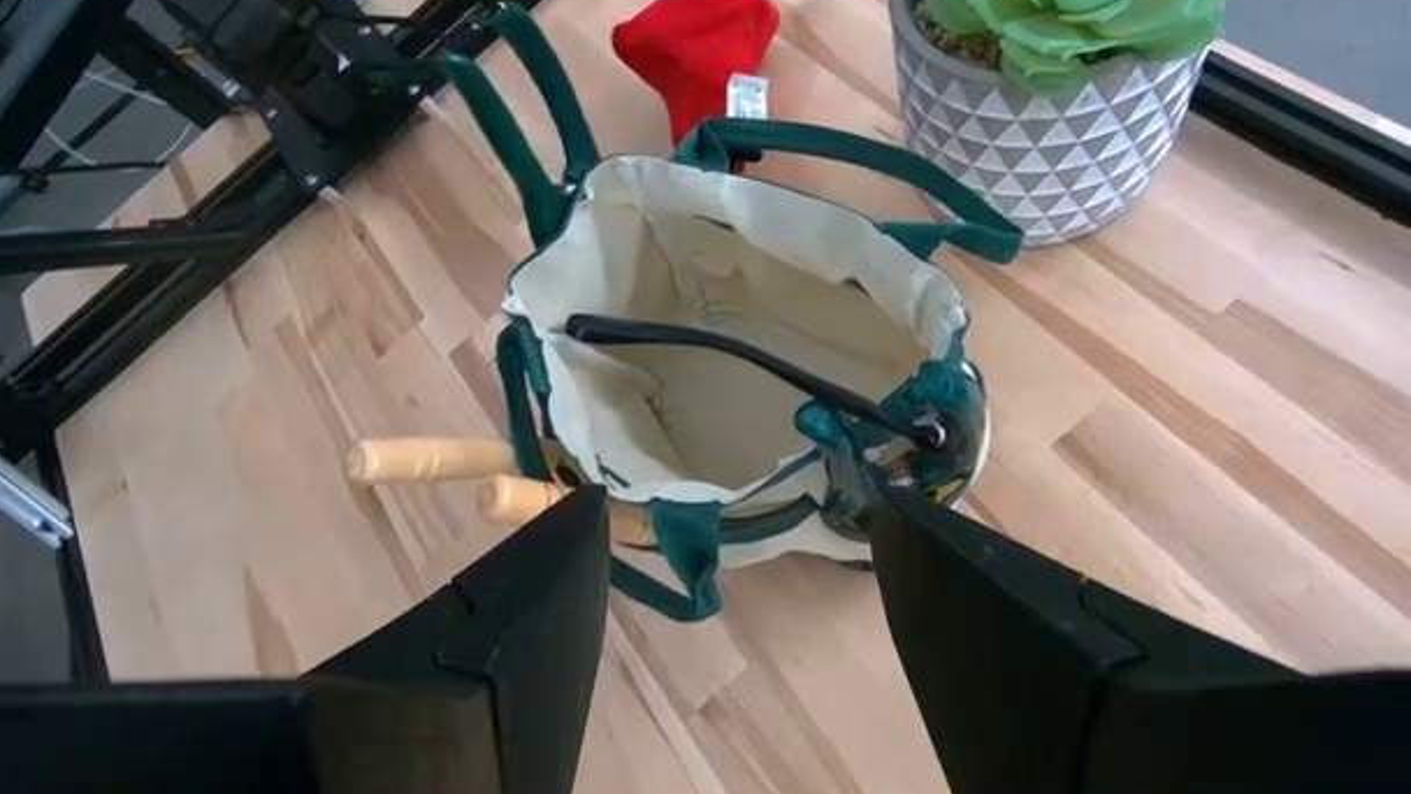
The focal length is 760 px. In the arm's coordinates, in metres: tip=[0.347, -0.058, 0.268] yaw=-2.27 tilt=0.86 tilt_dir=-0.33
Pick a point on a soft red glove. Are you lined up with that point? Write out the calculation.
Soft red glove: pixel (699, 47)
Where the gripper would land if lowered straight down: (944, 658)
Error right in the image: about -0.084 m
Error up in the image: about 0.337 m
Image right, in the arm's axes = (cos(yaw), sin(yaw)) = (cos(-2.27), sin(-2.27)) = (-0.644, -0.765)
Image up, in the arm's axes = (-sin(yaw), cos(yaw)) = (0.765, -0.644)
Move = error right * image right + error up * image up = -0.084 * (-0.644, -0.765) + 0.337 * (0.765, -0.644) = (0.312, -0.153) m
New position = tip + move = (0.347, -0.058) + (0.312, -0.153) = (0.659, -0.211) m
Length of the move = sqrt(0.312^2 + (-0.153)^2) = 0.347 m
Lined up (within 0.02 m)? 0.347 >= 0.02, so no
